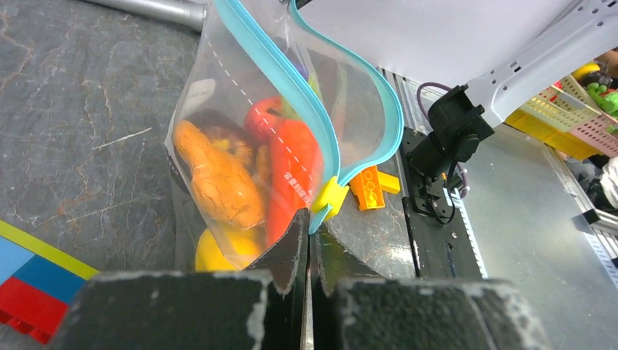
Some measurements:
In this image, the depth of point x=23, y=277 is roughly 9 inches.
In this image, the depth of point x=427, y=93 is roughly 30 inches.
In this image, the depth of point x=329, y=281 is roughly 3 inches.
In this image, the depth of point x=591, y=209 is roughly 28 inches.
